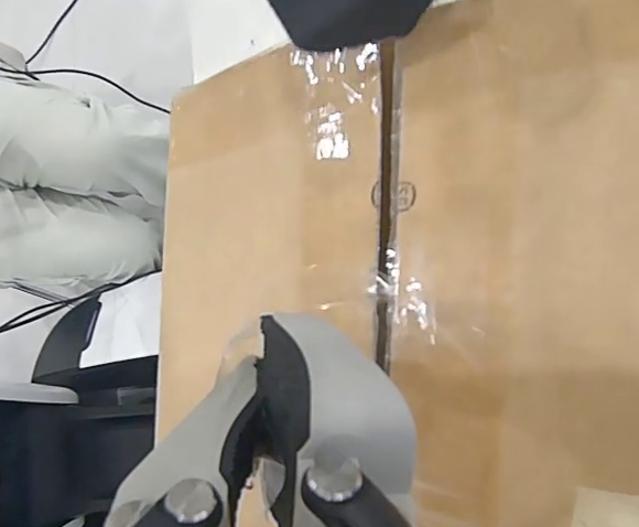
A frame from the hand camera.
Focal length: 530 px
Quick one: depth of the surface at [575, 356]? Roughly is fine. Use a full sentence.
The range from the camera to the surface at [575, 356] is 15 centimetres.
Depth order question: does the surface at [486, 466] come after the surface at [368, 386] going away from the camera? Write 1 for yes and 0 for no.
1
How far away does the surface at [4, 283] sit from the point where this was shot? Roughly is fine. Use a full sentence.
The surface at [4, 283] sits 86 centimetres from the camera.
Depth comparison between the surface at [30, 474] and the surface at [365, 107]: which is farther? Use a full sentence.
Between the surface at [30, 474] and the surface at [365, 107], the object deeper in the scene is the surface at [30, 474].
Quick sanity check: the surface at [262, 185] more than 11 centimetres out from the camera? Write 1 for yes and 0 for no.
1
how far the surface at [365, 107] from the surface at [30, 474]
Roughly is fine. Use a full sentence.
The segment joining the surface at [365, 107] and the surface at [30, 474] has a length of 69 centimetres.
